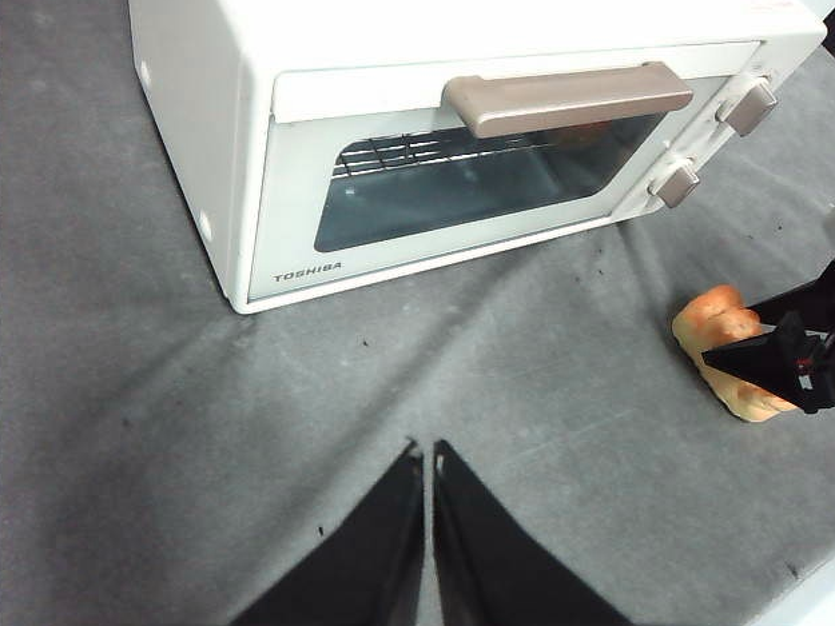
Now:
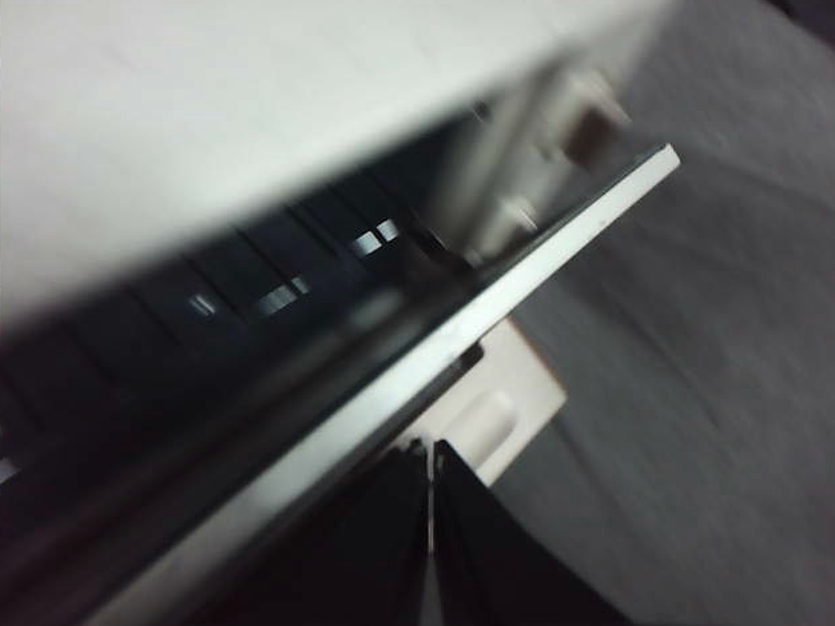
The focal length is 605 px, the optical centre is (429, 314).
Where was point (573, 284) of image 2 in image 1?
[679, 255]
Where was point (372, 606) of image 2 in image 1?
on the gripper
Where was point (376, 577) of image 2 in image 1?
on the gripper
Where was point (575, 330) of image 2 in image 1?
[673, 281]
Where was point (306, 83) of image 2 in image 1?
[635, 17]
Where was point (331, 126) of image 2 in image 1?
[644, 34]
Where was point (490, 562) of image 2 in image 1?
on the gripper
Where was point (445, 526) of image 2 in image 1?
on the gripper
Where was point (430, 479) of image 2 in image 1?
on the gripper
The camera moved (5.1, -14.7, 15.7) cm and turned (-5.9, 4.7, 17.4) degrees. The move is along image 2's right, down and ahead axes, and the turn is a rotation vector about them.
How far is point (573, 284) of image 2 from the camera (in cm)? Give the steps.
Match in image 1: (679, 255)
Lens distortion: small
Without the rotation = (679, 255) rotated by (5.9, -4.7, -17.4) degrees = (590, 130)
Parallax in y = 130 − 284 = -154 px
Pixels from centre = 130 − 314 = -184 px
Depth = (focal length × move down − pixels from centre × move ahead) ÷ parallax = (605 × (-14.7) − (-184) × 15.7) ÷ (-154) = (-8893.5 − (-2888.8)) ÷ (-154) = -6004.7 ÷ (-154) = 39.0 cm
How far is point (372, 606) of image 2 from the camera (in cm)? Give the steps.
Match in image 1: it moves with the camera, so can't triangulate
Estimated depth ≈ 6.9 cm
